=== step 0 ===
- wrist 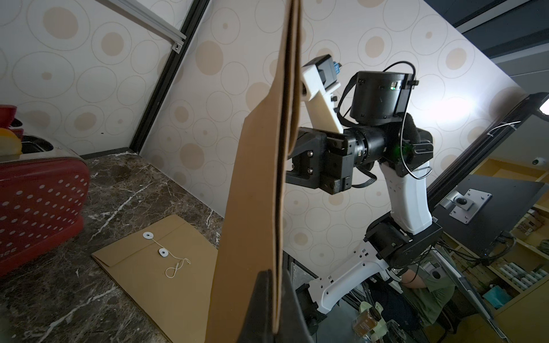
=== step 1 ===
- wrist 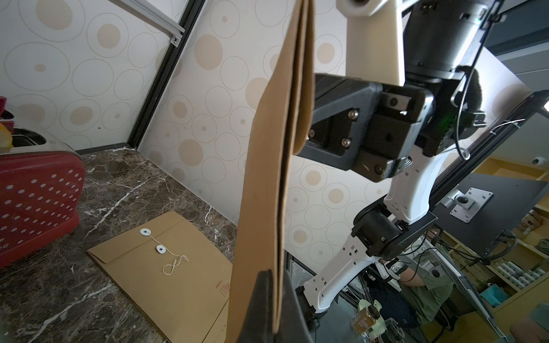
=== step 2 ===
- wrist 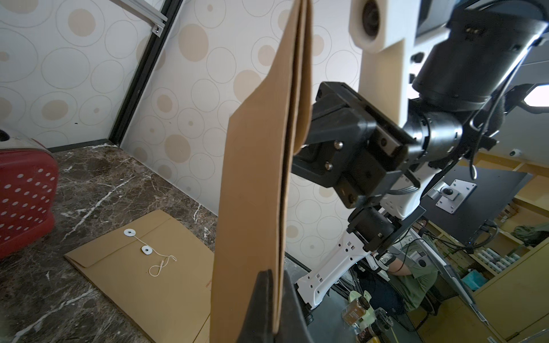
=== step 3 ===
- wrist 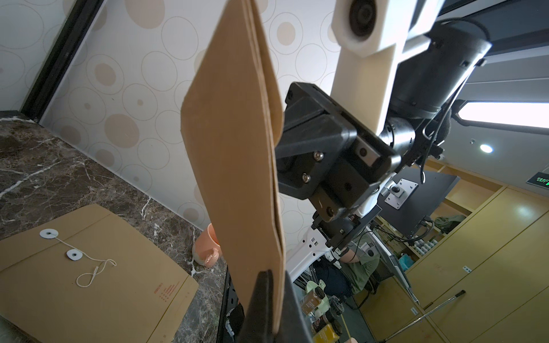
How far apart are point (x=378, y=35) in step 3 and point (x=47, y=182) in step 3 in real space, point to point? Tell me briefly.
It's about 678 mm.
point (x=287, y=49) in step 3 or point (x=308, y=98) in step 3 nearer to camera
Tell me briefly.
The closer one is point (x=308, y=98) in step 3.
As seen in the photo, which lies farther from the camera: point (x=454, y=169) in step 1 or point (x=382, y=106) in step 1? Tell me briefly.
The more distant is point (x=454, y=169) in step 1.
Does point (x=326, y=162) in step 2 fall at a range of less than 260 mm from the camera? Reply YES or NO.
YES
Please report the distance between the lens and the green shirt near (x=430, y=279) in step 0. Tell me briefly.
It's about 772 mm away.
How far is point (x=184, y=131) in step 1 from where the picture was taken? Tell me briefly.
Somewhere near 767 mm.
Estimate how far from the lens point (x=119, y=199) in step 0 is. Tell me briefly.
545 mm, roughly.
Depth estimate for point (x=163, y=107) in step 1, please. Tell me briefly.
I'd estimate 754 mm.
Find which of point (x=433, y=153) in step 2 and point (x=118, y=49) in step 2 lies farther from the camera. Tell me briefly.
Point (x=118, y=49) in step 2 is more distant.
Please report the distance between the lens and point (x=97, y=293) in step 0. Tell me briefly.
Depth: 360 mm.
